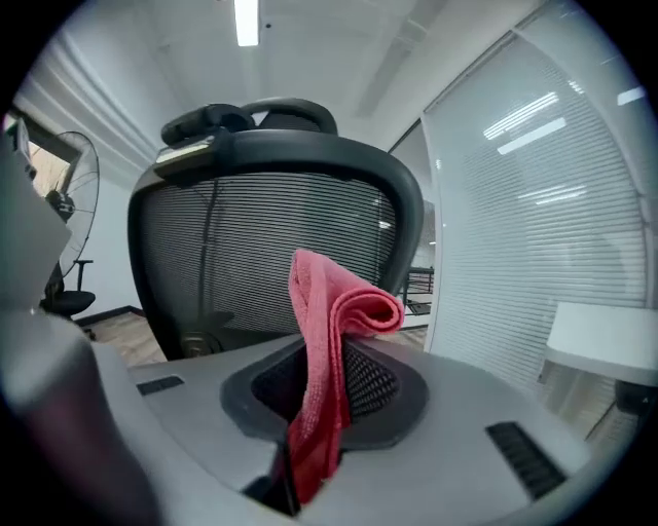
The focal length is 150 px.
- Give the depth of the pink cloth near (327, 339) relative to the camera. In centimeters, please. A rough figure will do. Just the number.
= 9
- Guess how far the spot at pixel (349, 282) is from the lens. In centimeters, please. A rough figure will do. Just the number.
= 10
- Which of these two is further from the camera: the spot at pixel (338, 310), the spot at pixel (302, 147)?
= spot at pixel (302, 147)
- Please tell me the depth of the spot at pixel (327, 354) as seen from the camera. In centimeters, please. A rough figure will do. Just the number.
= 8
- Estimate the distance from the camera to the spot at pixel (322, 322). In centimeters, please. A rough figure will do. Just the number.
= 9
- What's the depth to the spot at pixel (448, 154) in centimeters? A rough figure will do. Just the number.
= 83
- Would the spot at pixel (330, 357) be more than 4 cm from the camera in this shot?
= yep
